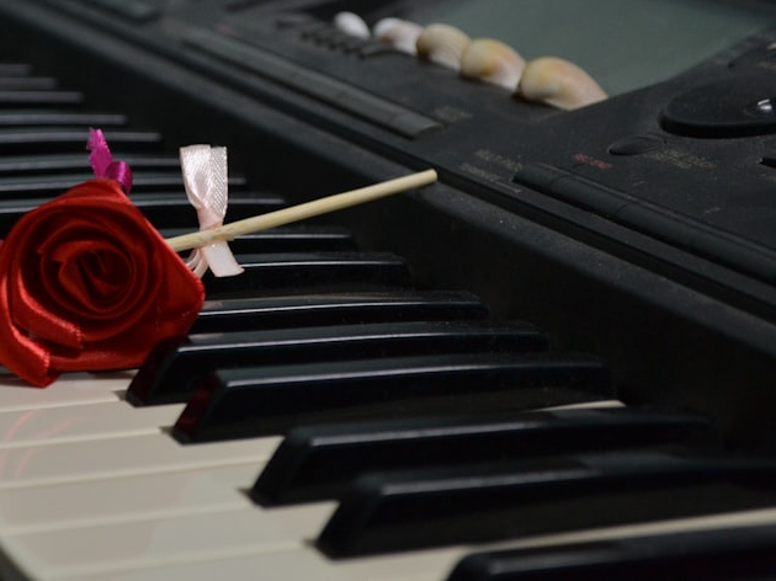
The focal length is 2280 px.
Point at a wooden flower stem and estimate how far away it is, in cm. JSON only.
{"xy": [303, 212], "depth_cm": 40.1}
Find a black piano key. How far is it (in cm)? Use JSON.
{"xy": [461, 444], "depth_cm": 33.8}
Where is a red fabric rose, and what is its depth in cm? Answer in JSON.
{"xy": [85, 288], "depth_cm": 36.1}
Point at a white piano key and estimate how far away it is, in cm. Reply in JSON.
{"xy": [84, 462], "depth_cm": 34.1}
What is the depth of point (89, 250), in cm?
35.8
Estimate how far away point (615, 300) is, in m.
0.38
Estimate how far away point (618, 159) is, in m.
0.41
